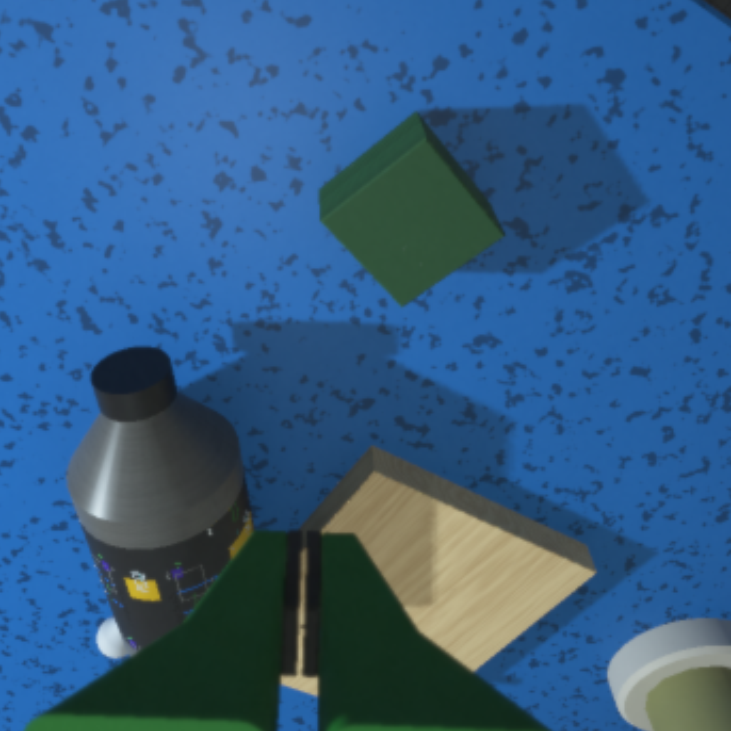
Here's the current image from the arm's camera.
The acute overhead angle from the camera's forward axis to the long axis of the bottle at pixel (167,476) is 3°.
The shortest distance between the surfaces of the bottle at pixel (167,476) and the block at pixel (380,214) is 8cm.
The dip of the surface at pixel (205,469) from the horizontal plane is 63°.
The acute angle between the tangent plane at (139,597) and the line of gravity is 75°.
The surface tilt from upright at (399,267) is 90°.
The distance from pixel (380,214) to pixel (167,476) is 12cm.
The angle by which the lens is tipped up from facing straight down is 37°.
